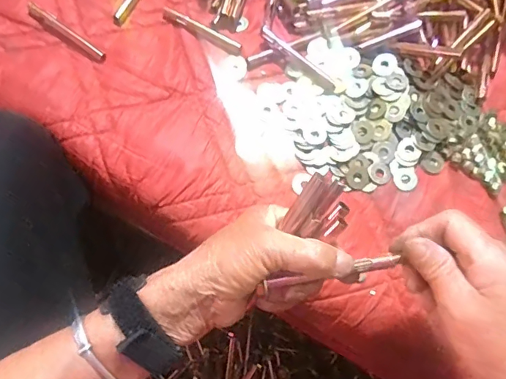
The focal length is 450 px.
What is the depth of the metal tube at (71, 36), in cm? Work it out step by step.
Endpoints: (27, 6), (102, 62)
Real size: about 9.1 cm
Size in pixels = sqrt((102 - 27)^2 + (62 - 6)^2) = 94 px
Depth = focal length * real size / size in pixels = 450 * 9.1 / 94 = 43.6 cm
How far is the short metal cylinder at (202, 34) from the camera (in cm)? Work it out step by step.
Endpoints: (163, 10), (240, 51)
Real size: about 8.7 cm
Size in pixels = sqrt((240 - 163)^2 + (51 - 10)^2) = 87 px
Depth = focal length * real size / size in pixels = 450 * 8.7 / 87 = 45.0 cm
